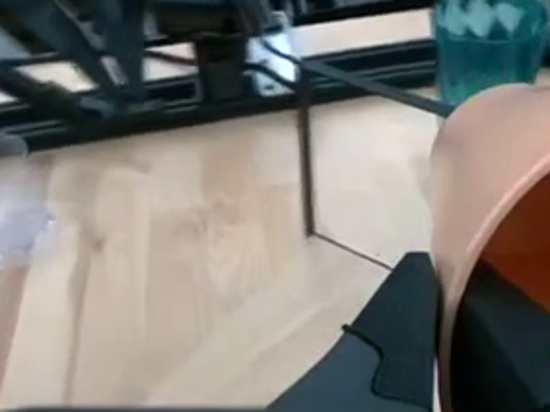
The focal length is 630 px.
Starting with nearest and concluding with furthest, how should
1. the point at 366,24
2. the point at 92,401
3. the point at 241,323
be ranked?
1. the point at 241,323
2. the point at 92,401
3. the point at 366,24

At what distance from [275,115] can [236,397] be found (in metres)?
0.351

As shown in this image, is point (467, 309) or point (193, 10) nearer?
point (467, 309)

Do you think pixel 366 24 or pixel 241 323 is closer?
pixel 241 323

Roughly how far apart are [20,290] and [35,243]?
51mm

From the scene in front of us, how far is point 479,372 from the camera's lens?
0.252 ft

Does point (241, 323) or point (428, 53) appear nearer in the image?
point (241, 323)

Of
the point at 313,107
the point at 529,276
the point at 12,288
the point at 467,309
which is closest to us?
the point at 467,309

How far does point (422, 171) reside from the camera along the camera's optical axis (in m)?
0.556

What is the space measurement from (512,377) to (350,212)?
469 mm

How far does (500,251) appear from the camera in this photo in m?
0.170

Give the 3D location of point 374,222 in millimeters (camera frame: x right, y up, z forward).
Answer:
(83, -13, 516)

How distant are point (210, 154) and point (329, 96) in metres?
0.138

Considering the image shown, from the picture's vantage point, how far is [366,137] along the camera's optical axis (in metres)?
0.605

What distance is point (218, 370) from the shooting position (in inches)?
15.08

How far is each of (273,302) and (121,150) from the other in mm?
294

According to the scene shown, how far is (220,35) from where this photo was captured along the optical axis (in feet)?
2.002

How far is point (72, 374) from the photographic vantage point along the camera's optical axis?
1.487 feet

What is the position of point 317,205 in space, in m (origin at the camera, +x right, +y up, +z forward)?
(0.038, 0.001, 0.543)

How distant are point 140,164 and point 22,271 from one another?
0.144 meters

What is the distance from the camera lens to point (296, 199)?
1.820 ft

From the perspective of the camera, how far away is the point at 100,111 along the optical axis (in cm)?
64.3

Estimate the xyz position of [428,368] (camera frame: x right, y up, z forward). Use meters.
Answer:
(0.016, -0.017, 0.065)
